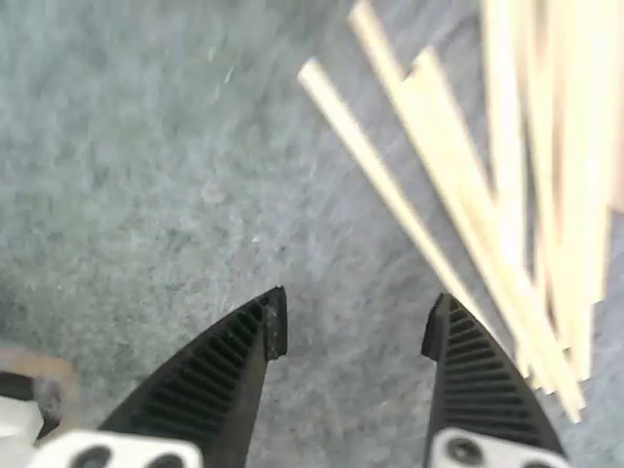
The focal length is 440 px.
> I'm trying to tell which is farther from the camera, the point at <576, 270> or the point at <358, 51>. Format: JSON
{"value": "point at <576, 270>"}
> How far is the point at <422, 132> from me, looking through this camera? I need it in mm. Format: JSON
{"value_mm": 164}
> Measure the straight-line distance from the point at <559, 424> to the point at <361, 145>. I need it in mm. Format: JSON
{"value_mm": 183}
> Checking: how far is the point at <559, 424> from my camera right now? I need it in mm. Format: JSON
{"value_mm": 228}
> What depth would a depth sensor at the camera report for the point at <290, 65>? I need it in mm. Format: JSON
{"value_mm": 146}
